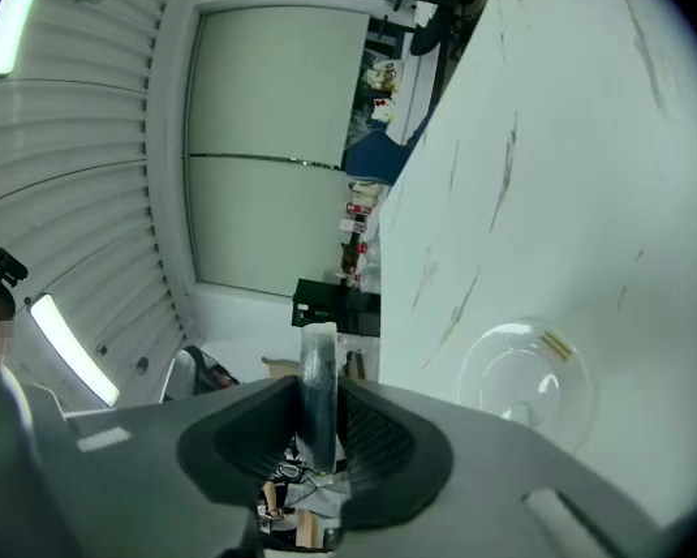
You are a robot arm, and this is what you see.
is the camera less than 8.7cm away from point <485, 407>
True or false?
False.
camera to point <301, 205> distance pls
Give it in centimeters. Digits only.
227.9
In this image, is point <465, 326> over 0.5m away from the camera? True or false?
False.
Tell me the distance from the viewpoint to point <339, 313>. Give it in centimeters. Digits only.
219.5
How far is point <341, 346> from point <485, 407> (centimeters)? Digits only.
248.8
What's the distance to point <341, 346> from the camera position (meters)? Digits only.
2.547
